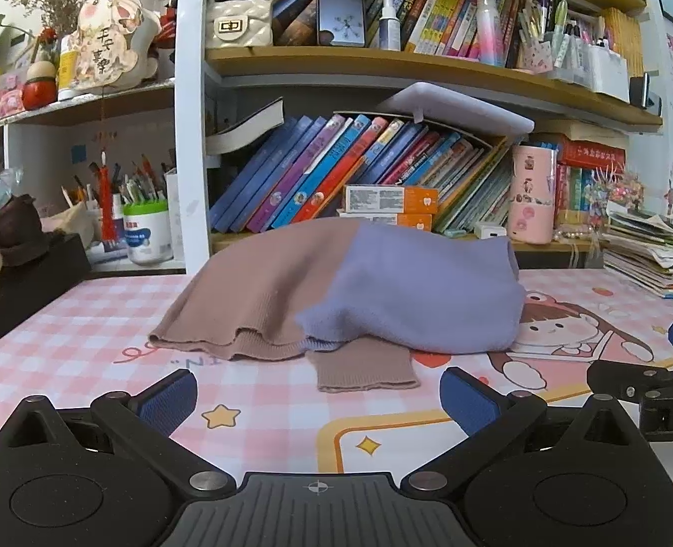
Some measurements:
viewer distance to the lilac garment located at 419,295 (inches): 14.3
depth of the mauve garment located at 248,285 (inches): 14.0
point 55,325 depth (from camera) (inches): 13.2
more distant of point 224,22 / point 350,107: point 350,107
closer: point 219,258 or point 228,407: point 228,407
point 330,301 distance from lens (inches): 12.2
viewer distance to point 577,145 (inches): 24.4
